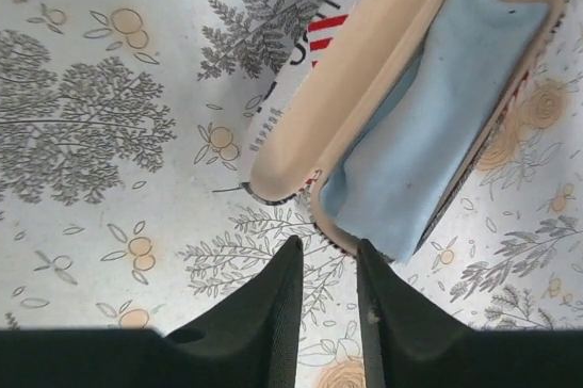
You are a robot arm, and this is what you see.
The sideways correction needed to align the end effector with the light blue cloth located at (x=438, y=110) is 2 inches to the right.
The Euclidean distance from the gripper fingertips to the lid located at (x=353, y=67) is 3 inches.
